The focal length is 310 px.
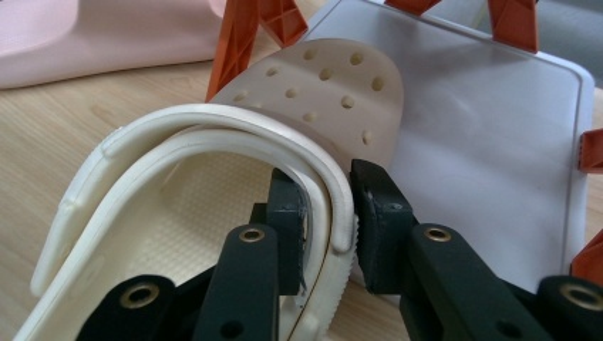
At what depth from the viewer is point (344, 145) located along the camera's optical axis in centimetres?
12.1

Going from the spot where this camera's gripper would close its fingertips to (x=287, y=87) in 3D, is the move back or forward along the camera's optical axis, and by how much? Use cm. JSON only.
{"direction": "forward", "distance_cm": 2.8}

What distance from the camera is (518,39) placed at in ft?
0.884

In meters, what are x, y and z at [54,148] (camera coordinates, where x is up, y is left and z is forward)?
(0.015, 0.173, 0.215)

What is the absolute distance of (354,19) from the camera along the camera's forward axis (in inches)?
11.27

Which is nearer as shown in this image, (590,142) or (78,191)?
(78,191)

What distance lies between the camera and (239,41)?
19.7 cm

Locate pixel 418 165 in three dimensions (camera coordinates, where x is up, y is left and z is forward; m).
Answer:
(0.003, -0.078, 0.206)

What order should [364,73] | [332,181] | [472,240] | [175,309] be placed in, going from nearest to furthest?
1. [175,309]
2. [332,181]
3. [364,73]
4. [472,240]

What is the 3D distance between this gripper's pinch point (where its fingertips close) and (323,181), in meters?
0.024

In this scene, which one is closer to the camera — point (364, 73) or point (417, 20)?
point (364, 73)

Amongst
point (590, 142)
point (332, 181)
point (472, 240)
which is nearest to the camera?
point (332, 181)

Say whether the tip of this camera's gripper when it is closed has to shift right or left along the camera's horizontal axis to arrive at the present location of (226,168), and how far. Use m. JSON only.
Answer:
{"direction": "left", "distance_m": 0.044}

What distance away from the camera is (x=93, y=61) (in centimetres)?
24.3

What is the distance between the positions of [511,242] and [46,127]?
321 millimetres

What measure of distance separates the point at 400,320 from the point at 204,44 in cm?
24.1

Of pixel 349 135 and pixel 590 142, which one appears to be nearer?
pixel 349 135

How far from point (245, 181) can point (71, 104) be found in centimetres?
18.6

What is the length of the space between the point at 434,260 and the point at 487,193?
161 mm

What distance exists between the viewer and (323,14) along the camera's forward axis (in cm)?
28.7

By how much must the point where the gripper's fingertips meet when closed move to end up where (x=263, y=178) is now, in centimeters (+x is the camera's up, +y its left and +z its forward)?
(0.3, 2.6, 3.1)

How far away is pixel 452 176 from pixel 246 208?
0.451ft

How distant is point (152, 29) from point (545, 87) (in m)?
0.315

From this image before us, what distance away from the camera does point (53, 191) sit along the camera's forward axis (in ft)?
0.650

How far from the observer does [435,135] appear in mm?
219

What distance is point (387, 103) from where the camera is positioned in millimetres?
139

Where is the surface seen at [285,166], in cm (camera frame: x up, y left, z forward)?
(0.1, 0.5, 9.0)
